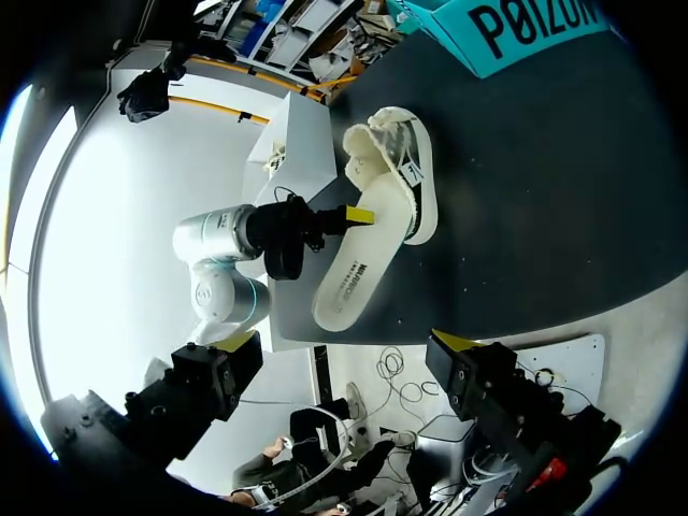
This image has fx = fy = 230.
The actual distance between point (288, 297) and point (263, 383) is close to one hundred fifteen centimetres.
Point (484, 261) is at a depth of twenty-five centimetres.
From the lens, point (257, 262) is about one hundred fifty-nine centimetres away.
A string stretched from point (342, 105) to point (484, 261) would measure fifty-six centimetres.
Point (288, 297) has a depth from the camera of sixty-seven centimetres.
